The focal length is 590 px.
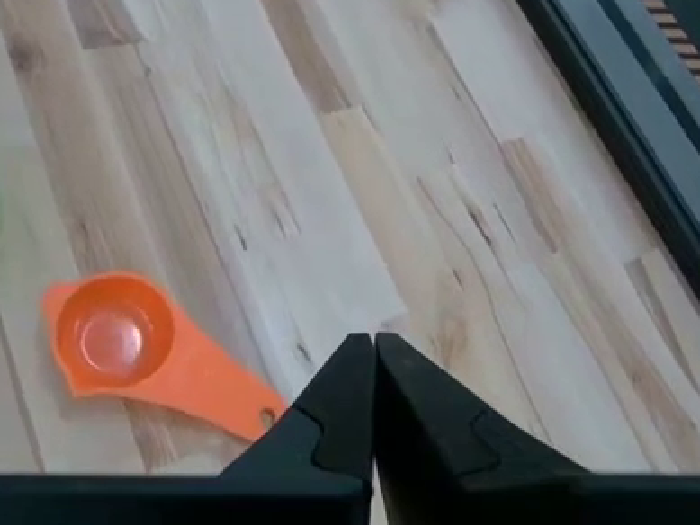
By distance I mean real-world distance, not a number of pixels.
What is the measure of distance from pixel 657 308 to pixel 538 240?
0.101 meters

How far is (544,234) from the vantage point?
424 millimetres

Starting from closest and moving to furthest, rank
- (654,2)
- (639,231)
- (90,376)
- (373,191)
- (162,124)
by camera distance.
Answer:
(90,376) → (162,124) → (373,191) → (639,231) → (654,2)

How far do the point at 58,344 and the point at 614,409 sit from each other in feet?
1.118

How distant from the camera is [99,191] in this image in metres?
0.335

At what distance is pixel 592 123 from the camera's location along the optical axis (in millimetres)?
478

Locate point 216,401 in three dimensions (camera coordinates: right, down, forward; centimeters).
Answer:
(-6.9, 7.2, 29.6)

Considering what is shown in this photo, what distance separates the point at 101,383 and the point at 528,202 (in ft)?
1.024

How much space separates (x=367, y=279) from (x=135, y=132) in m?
0.173

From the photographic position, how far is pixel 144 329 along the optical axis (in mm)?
305

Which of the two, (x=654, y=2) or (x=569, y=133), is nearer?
(x=569, y=133)

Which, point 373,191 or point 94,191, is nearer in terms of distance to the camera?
point 94,191

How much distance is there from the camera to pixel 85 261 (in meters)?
0.318

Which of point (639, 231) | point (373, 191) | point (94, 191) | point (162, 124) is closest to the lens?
point (94, 191)

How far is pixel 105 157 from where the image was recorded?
0.344m

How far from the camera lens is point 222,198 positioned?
358 mm

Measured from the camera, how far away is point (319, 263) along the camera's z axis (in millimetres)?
362

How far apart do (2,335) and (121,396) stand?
6.9 cm

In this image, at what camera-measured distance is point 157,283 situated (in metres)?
0.326

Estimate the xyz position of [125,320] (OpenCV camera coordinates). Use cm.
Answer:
(-12.1, 3.1, 30.5)

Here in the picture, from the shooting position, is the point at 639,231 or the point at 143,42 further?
the point at 639,231

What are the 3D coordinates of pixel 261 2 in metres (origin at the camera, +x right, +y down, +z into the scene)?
(-0.066, -0.192, 0.424)

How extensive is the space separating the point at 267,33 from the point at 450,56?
0.481 ft
